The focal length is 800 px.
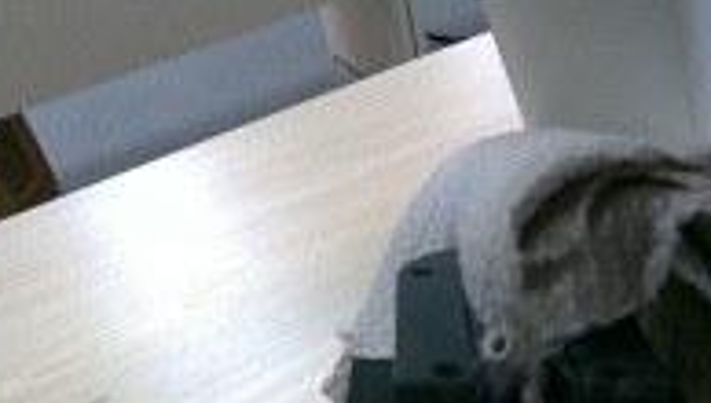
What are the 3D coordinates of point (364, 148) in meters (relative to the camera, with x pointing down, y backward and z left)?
(-0.030, -0.470, -0.007)

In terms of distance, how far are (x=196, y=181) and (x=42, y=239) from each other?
0.297 ft

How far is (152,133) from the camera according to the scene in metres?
2.221

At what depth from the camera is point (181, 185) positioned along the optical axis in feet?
1.585

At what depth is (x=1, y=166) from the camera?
1861mm

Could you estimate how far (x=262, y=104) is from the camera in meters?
2.238

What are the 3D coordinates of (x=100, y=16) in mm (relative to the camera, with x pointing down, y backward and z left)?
(-344, -1574, 473)

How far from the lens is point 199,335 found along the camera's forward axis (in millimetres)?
358

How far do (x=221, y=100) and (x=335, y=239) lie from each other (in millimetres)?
1973

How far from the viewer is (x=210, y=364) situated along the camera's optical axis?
33.9cm

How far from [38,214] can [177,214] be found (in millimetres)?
97

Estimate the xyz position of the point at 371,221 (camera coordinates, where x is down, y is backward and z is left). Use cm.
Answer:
(1.1, -40.4, -0.9)

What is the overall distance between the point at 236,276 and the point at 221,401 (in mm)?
83

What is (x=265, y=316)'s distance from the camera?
1.172 ft

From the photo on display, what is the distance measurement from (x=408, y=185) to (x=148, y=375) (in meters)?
0.165

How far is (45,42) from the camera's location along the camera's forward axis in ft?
5.119

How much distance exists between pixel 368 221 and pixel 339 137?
10.0 centimetres

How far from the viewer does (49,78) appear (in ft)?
5.230
